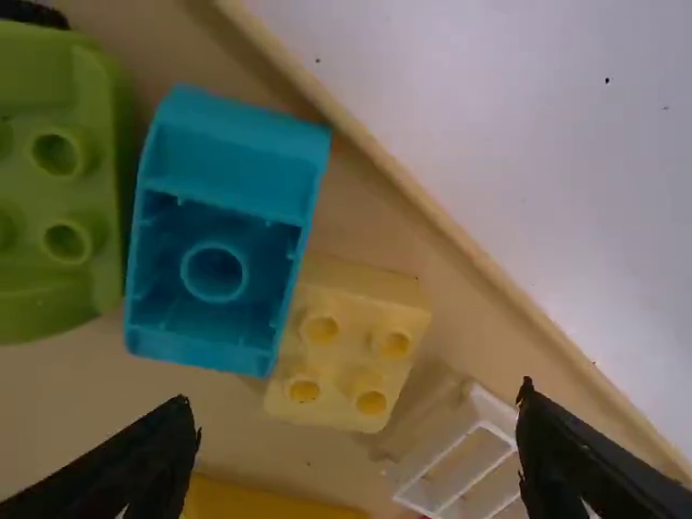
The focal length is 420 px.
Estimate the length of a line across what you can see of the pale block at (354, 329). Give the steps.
Actual span ≈ 4.2 cm
Edges: (327, 426), (373, 267)
Span in the image = √((373 - 327)² + (426 - 267)²) = 166 px
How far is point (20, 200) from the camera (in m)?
0.07
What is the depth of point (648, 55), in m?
0.10
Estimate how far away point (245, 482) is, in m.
0.14
